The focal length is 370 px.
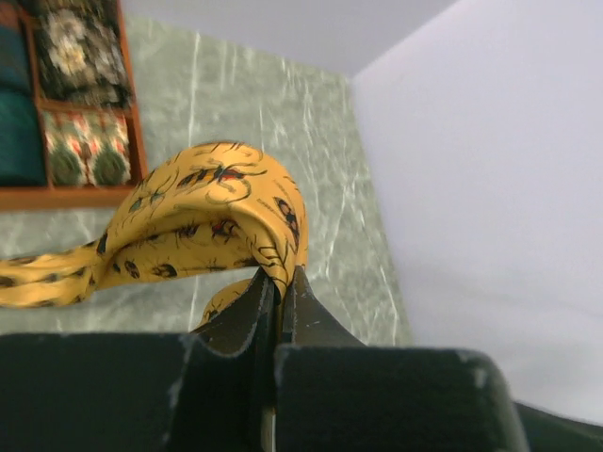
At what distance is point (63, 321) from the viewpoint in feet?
1.132

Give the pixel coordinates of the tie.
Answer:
(202, 221)

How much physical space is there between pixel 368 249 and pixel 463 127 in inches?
10.25

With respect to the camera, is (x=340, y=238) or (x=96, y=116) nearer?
(x=96, y=116)

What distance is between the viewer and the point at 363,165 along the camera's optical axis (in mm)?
722

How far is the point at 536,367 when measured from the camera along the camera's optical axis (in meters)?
0.560

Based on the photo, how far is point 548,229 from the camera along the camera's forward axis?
1.753 ft

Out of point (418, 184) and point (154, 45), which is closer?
point (154, 45)

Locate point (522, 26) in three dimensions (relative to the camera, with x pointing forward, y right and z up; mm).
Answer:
(539, 329, 298)

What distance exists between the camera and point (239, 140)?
1.758 ft

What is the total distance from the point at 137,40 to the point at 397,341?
2.018 ft

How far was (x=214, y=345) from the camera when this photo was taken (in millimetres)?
71

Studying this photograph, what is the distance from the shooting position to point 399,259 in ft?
2.356

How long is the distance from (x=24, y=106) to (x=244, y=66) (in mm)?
343

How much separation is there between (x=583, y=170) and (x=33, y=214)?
2.179 feet

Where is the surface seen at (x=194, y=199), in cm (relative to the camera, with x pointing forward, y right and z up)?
(13.4, -3.9, 1.1)

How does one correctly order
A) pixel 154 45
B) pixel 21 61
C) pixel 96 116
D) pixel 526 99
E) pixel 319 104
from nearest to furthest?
pixel 21 61 → pixel 96 116 → pixel 154 45 → pixel 526 99 → pixel 319 104

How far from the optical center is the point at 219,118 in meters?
0.521
